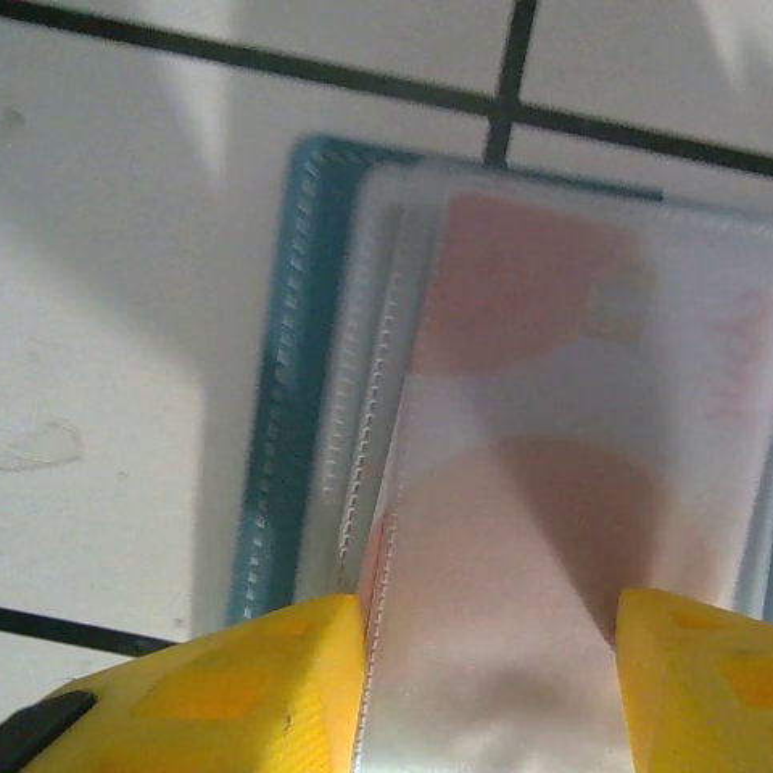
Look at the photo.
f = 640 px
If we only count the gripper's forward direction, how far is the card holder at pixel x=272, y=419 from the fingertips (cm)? Approx. 2.4 cm.
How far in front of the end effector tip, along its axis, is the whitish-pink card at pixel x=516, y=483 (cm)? Approx. 1.1 cm.
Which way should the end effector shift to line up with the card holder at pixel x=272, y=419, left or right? Left.
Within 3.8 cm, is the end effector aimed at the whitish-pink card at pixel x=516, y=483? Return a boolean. True
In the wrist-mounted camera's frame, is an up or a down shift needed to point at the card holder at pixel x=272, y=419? Up.
